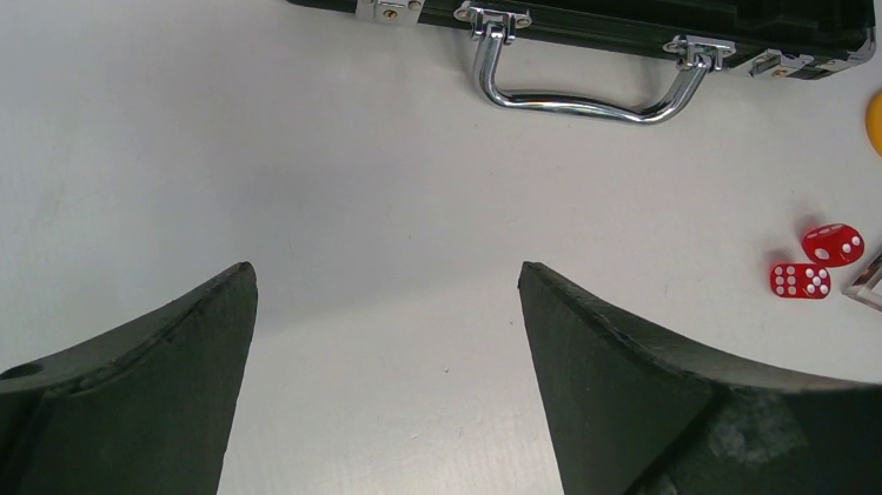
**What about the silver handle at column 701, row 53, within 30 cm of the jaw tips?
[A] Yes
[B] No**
A

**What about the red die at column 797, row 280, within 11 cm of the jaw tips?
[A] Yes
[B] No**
B

